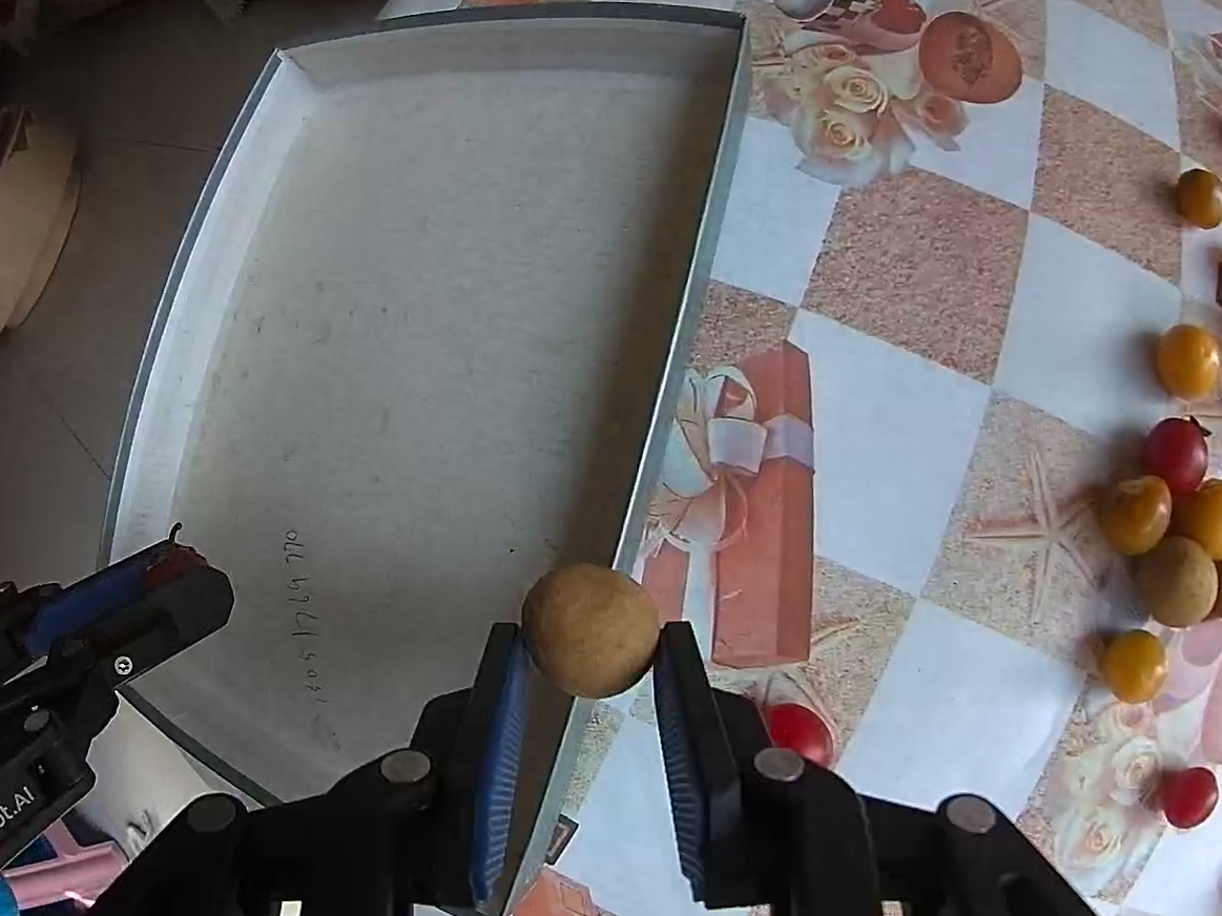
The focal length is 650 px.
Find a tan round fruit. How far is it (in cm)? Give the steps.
Location: (588, 620)
Opposite edges: (541, 579), (639, 677)
Apparent size = sqrt((639 - 541)**2 + (677 - 579)**2) = 139 px
True size ~ 2.5 cm
Depth = focal length * true size / apparent size = 650 * 2.5 / 139 = 11.7 cm
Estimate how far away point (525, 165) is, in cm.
21.3
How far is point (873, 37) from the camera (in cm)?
18.4
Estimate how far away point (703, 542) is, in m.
0.185
